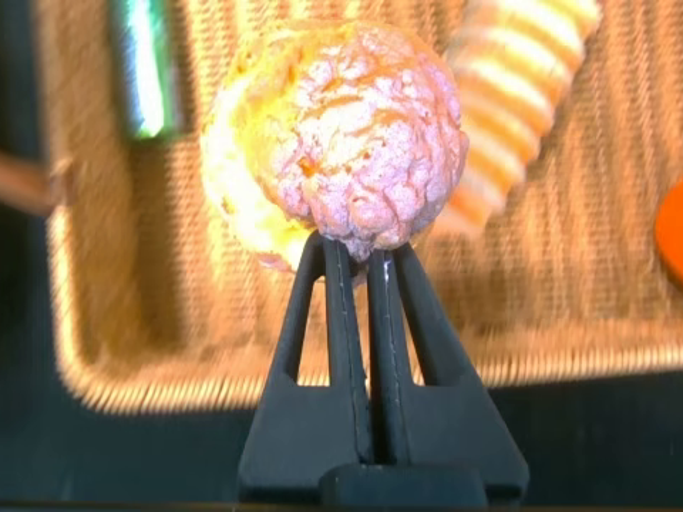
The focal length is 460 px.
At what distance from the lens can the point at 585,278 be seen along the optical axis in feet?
0.867

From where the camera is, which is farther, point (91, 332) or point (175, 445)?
point (175, 445)

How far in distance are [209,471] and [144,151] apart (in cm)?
18.7

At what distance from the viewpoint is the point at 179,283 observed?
10.11 inches

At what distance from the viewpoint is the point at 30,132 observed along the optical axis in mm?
259

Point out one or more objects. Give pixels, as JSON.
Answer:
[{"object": "crinkled pastry", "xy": [339, 134]}]

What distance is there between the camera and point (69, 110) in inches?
7.82

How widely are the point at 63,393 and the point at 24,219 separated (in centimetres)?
10.4

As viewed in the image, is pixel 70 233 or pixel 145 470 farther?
pixel 145 470

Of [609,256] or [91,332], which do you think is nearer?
[91,332]

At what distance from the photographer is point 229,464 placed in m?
0.262

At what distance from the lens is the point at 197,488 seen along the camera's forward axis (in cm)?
26.1

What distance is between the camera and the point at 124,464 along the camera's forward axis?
0.260 meters

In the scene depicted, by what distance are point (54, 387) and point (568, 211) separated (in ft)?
1.024

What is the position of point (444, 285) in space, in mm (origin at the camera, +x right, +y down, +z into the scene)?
(57, 16, 262)

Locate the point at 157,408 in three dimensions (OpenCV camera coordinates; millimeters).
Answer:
(-107, 88, 261)

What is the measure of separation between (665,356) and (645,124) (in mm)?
141

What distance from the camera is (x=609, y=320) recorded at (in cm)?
26.2
